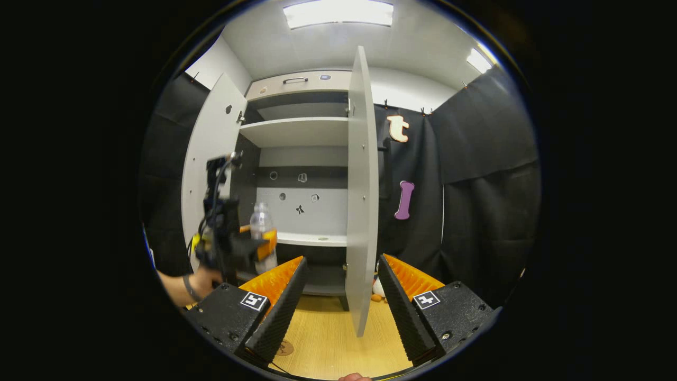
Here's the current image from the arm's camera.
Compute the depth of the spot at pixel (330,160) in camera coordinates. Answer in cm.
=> Looks like 78.0 cm.
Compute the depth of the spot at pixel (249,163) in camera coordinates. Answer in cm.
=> Looks like 65.7 cm.
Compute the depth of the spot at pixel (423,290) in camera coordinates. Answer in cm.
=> Looks like 8.0 cm.
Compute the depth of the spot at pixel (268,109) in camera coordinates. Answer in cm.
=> Looks like 58.4 cm.
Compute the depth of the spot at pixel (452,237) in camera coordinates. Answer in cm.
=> Looks like 93.5 cm.
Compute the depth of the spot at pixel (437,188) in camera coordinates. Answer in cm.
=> Looks like 105.7 cm.
